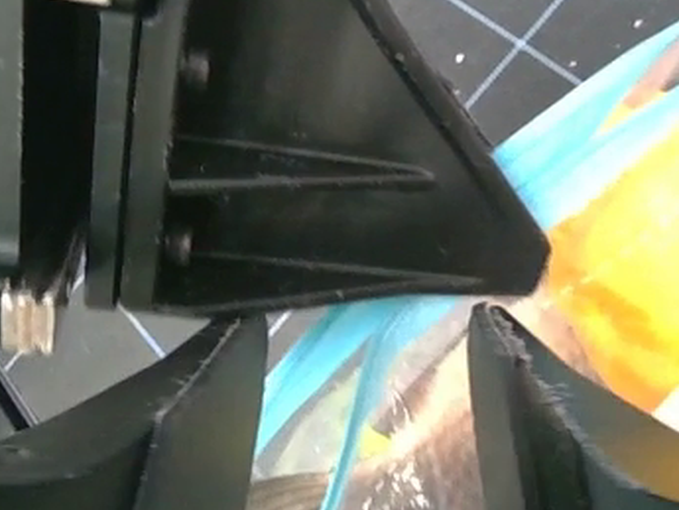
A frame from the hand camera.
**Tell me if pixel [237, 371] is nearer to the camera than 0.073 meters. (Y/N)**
N

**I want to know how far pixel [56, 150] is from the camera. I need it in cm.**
10.3 centimeters

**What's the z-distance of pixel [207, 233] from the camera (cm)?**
13.0 centimeters

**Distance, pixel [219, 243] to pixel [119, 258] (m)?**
0.021 meters

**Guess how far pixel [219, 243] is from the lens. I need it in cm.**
13.2 centimeters

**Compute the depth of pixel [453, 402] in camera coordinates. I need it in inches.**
6.6 inches

